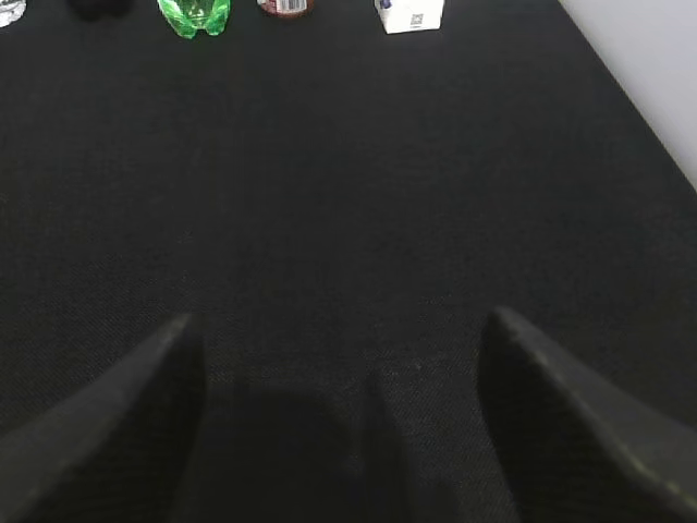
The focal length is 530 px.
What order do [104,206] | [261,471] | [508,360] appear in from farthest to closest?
[104,206] > [261,471] > [508,360]

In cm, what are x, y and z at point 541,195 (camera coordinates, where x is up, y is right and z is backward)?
(3.0, 12.4, -34.9)

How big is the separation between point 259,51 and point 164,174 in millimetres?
144

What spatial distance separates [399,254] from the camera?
31.9 centimetres

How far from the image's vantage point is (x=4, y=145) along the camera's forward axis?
14.35 inches

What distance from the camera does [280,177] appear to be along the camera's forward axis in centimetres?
35.4

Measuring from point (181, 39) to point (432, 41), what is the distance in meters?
0.207

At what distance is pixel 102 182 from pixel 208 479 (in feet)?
0.665

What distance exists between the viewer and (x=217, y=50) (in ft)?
1.419

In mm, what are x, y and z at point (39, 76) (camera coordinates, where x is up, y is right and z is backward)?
(125, -236, -408)

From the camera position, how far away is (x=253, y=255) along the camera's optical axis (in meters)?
0.316

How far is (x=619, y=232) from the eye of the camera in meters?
0.332

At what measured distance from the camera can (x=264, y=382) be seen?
27.1 centimetres

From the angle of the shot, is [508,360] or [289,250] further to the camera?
[289,250]

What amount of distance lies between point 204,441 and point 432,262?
15.7cm

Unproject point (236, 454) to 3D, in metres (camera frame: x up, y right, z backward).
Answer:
(-0.099, -0.053, -0.250)

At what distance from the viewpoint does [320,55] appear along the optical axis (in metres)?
0.431

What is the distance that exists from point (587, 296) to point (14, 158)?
0.371 metres

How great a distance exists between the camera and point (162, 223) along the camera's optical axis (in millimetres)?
328

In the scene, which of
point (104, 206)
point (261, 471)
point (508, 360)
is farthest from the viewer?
point (104, 206)

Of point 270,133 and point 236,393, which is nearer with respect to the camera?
point 236,393

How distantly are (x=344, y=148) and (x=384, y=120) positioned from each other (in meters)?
0.041

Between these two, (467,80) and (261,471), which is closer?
(261,471)
